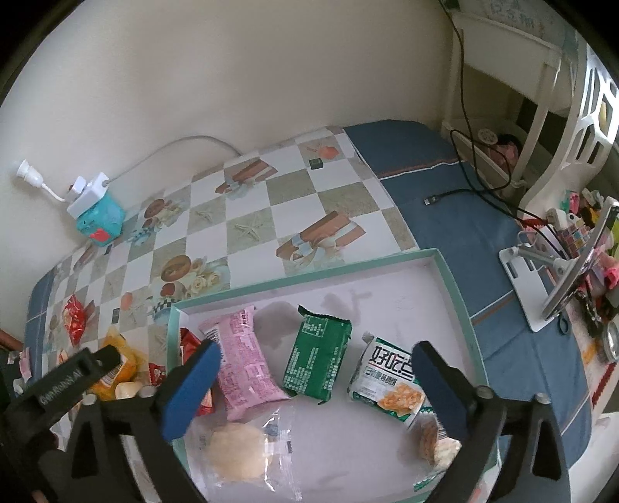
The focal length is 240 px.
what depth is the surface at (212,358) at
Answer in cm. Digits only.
9.3

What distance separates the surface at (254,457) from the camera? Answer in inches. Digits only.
5.7

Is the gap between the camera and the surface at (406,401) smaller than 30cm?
Yes

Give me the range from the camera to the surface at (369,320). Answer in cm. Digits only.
22.3

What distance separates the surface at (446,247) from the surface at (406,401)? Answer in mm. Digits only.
181

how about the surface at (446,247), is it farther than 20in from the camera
No

